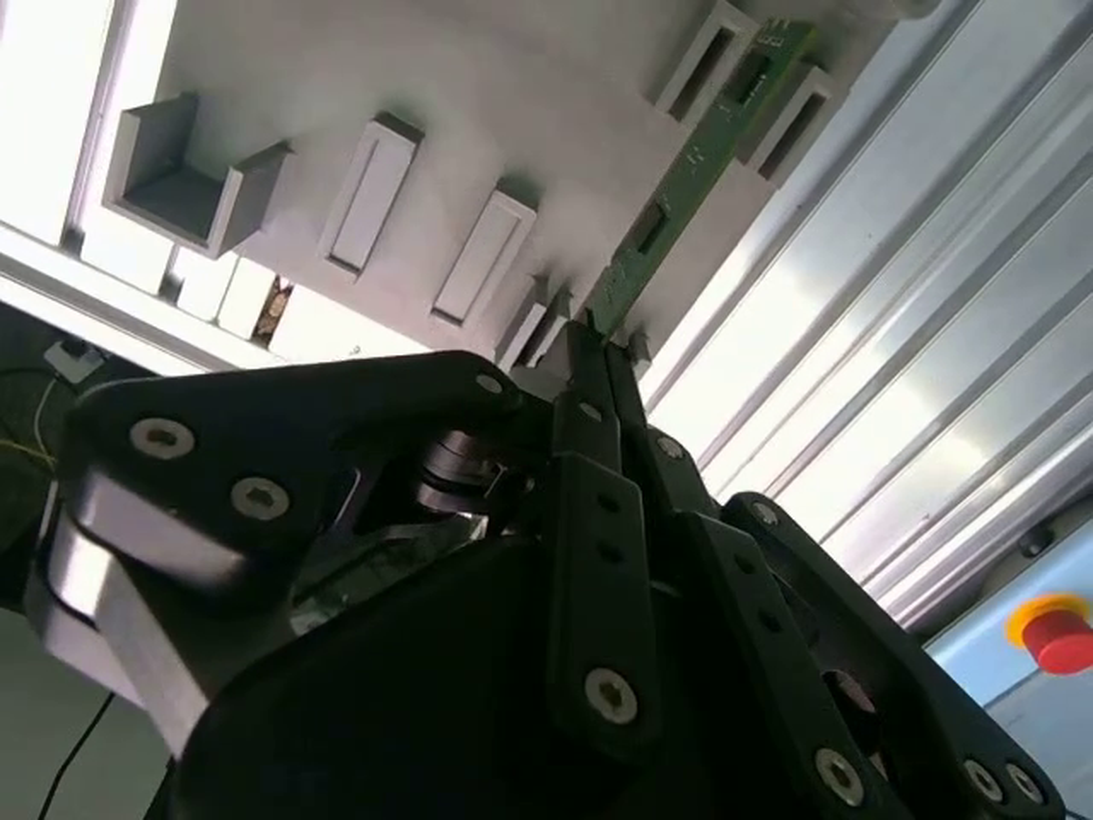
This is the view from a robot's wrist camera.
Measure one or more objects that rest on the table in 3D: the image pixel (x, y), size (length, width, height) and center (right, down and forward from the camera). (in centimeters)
- gray plastic open box: [151, 181]; [4.3, 3.6, 3.7]; [-11.6, -7.9, 22.5] cm

